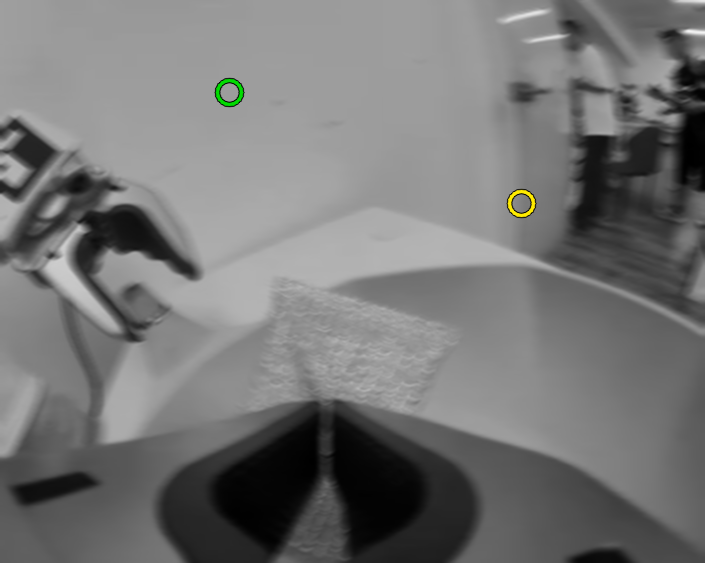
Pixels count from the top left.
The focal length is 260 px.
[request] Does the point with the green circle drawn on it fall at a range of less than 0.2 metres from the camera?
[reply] No.
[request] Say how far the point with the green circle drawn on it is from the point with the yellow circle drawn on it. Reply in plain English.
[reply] From the point with the green circle drawn on it to the point with the yellow circle drawn on it it is 1.123 metres.
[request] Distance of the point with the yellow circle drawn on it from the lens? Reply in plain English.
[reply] From the viewpoint of this photo, the point with the yellow circle drawn on it is 0.978 metres away.
